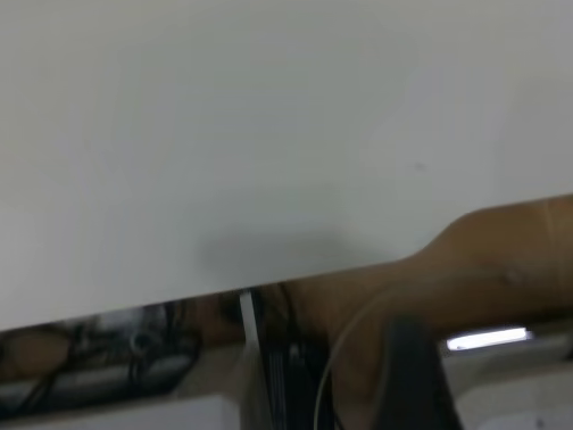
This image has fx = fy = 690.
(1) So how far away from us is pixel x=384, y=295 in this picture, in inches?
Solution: 48.9
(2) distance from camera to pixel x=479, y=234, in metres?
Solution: 1.228
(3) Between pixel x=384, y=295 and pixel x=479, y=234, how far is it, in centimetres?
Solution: 19.7
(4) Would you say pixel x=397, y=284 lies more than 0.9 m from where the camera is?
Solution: yes
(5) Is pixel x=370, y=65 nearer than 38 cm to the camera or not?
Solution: no
